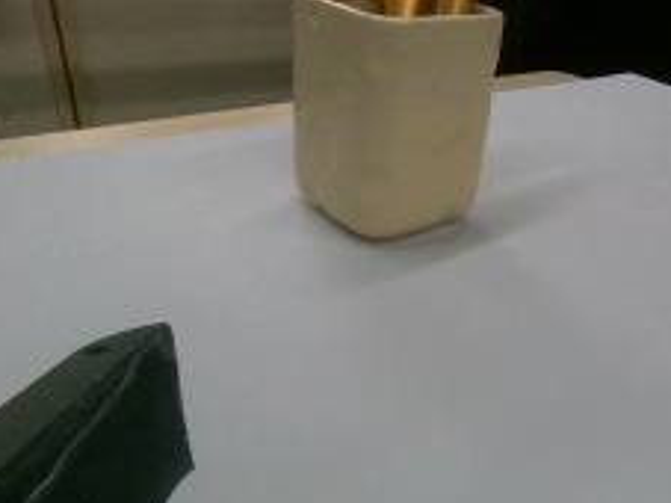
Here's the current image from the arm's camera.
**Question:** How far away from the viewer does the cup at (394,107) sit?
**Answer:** 0.287m

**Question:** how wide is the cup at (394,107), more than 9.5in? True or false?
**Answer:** false

